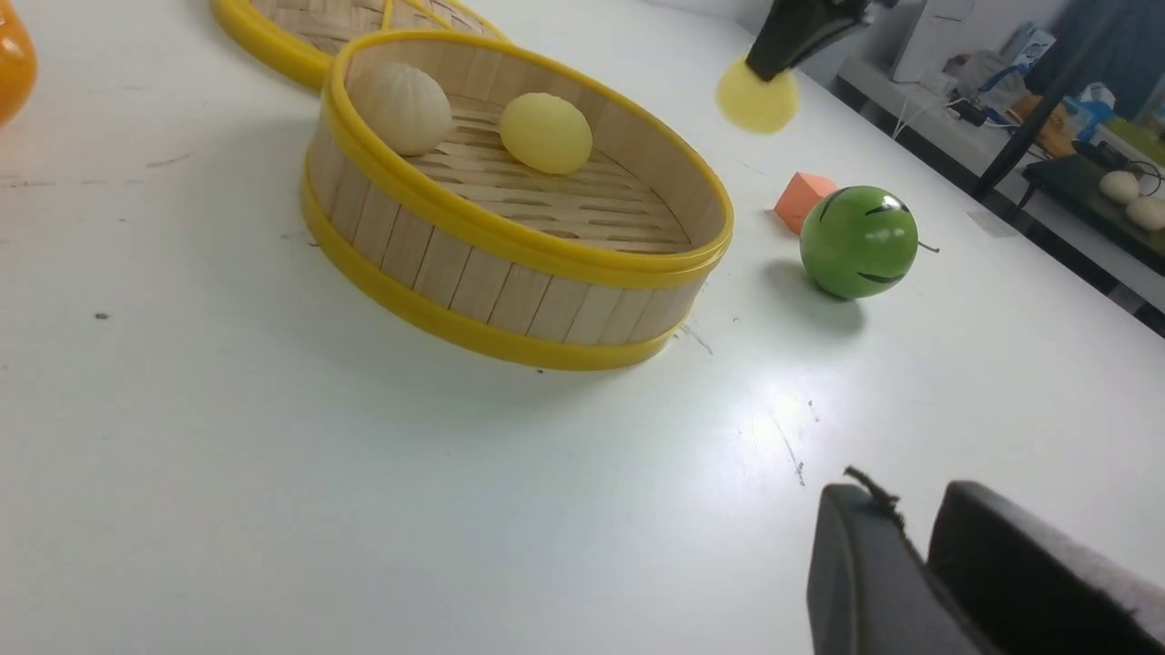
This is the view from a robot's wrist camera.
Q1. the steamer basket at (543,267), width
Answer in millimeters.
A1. About 199 mm.

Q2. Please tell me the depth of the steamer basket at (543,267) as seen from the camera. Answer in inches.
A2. About 13.9 in.

